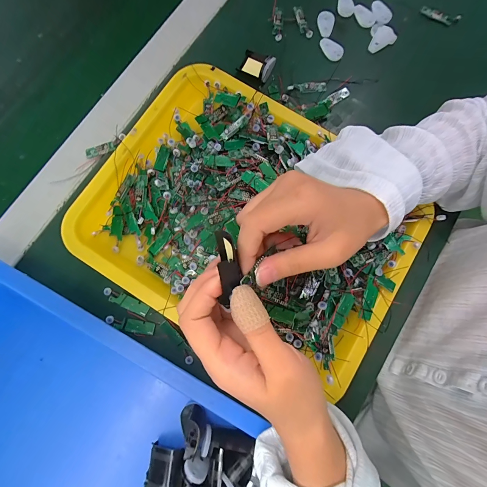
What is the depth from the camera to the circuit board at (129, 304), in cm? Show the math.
Edge pixels: (110, 294), (147, 313)
Actual span across the line of sight ≈ 4.5 cm
Apparent span = √((147 - 110)² + (313 - 294)²) = 42 px
Focal length ≈ 270 px
Depth = focal length · actual span / apparent span = 270 · 4.5 / 42 = 28.9 cm
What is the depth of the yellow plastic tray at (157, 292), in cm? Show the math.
Edge pixels: (114, 151), (390, 307)
Actual span across the line of sight ≈ 33.8 cm
Apparent span = √((390 - 114)² + (307 - 151)²) = 317 px
Depth = focal length · actual span / apparent span = 270 · 33.8 / 317 = 28.8 cm
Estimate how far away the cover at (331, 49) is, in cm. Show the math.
Edge pixels: (319, 41), (342, 57)
Actual span across the line of sight ≈ 3.7 cm
Apparent span = √((342 - 319)² + (57 - 41)²) = 28 px
Depth = focal length · actual span / apparent span = 270 · 3.7 / 28 = 35.7 cm
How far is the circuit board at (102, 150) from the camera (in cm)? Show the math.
Edge pixels: (85, 155), (116, 145)
Actual span across the line of sight ≈ 3.9 cm
Apparent span = √((116 - 85)² + (155 - 145)²) = 33 px
Depth = focal length · actual span / apparent span = 270 · 3.9 / 33 = 31.9 cm
